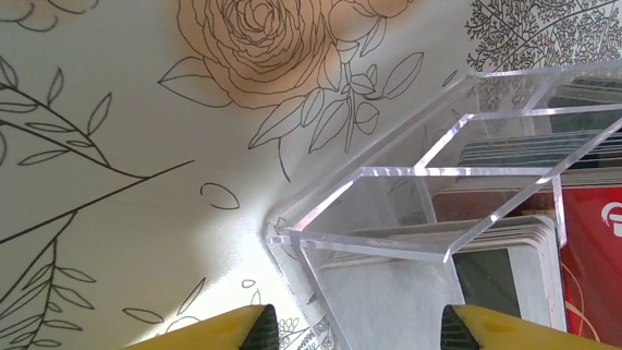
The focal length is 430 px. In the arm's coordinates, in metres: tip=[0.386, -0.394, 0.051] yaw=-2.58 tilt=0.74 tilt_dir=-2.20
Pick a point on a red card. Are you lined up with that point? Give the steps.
Red card: pixel (616, 266)
Where the gripper would land if it went straight down: (288, 278)
Offset right in the image ≈ 0.060 m
Offset up in the image ≈ 0.005 m
Image right, in the arm's axes = (cos(yaw), sin(yaw)) = (cos(-2.58), sin(-2.58)) = (-0.846, -0.533)
Image up, in the arm's axes = (-sin(yaw), cos(yaw)) = (0.533, -0.846)
Move = offset right × image right + offset up × image up = 0.060 × (-0.846, -0.533) + 0.005 × (0.533, -0.846) = (-0.048, -0.036) m
Target = tip + move = (0.386, -0.394) + (-0.048, -0.036) = (0.338, -0.430) m
Length of the move = √((-0.048)² + (-0.036)²) = 0.060 m
Lined up (within 0.02 m)? 0.060 ≥ 0.02, so no
